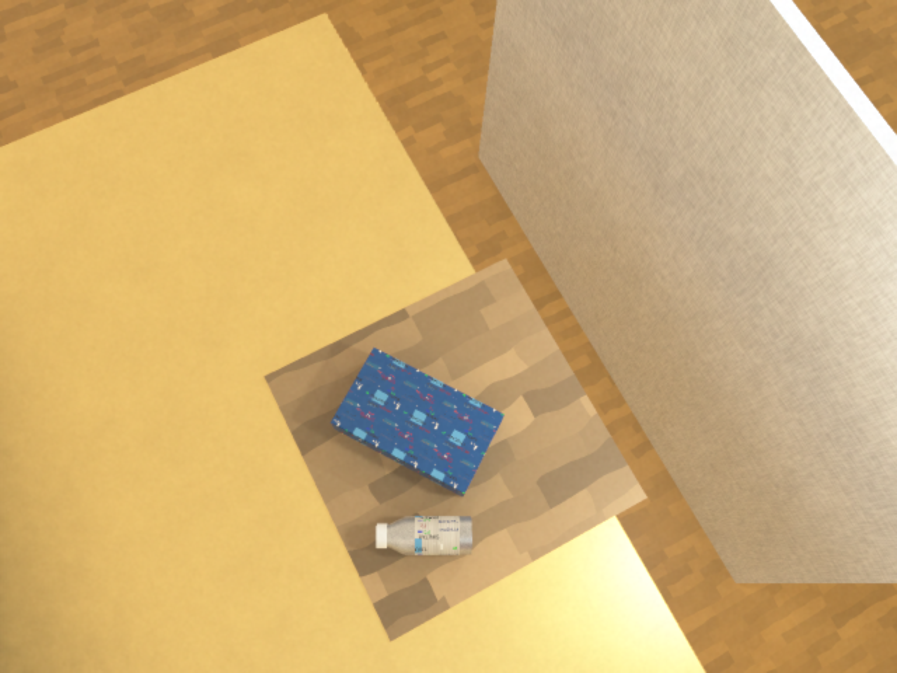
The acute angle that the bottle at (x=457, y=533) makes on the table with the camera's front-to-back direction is 85°.
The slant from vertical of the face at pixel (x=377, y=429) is 90°.
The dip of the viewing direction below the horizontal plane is 73°.
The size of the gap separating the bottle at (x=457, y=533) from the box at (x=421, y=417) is 2.5 cm.
